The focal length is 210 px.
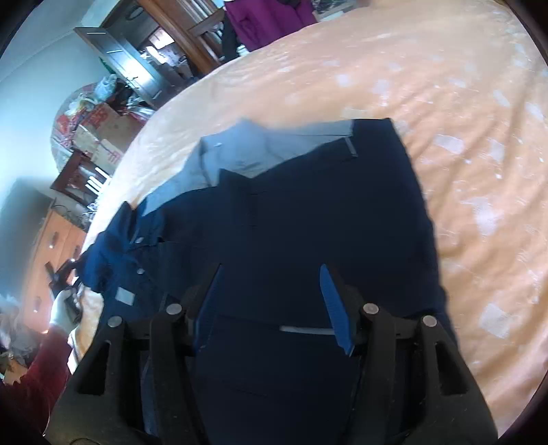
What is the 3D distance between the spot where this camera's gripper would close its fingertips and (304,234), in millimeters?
99

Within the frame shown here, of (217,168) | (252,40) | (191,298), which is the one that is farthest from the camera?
(252,40)

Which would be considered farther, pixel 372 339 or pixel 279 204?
pixel 279 204

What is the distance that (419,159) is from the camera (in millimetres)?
212

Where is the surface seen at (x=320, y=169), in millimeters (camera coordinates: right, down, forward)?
(63, -60, 253)

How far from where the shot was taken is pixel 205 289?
0.088 meters

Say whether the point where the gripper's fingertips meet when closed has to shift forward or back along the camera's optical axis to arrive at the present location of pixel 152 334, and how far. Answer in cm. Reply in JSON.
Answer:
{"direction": "back", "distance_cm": 7.2}

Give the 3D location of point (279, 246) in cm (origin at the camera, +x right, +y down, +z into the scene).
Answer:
(1.0, 3.2, 22.7)

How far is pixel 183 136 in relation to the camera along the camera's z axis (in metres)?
0.632

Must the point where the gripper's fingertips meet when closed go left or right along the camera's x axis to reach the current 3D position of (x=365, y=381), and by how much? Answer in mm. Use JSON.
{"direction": "right", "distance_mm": 25}

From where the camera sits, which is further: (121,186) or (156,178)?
(121,186)

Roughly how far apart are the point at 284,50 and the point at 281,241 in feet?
2.725

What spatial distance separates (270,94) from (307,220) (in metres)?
0.390

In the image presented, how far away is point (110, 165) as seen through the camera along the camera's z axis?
4.497 feet

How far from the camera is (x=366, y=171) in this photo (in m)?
0.224

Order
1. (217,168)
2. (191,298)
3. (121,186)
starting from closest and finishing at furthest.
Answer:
(191,298), (217,168), (121,186)

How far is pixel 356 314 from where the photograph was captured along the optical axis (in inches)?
2.76

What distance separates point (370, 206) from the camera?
0.202 meters

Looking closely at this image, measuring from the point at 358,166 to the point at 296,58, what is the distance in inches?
21.72

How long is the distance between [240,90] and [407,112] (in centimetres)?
52.6

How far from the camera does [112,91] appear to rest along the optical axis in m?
1.439

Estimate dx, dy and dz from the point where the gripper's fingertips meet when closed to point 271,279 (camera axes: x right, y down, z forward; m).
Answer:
(0.000, 0.029, 0.084)

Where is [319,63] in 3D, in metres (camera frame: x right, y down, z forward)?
(0.131, -0.415, 0.442)

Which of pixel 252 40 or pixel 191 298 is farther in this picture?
pixel 252 40

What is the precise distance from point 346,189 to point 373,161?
5.5 cm

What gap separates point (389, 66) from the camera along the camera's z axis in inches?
11.94

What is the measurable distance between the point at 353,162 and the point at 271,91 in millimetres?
356
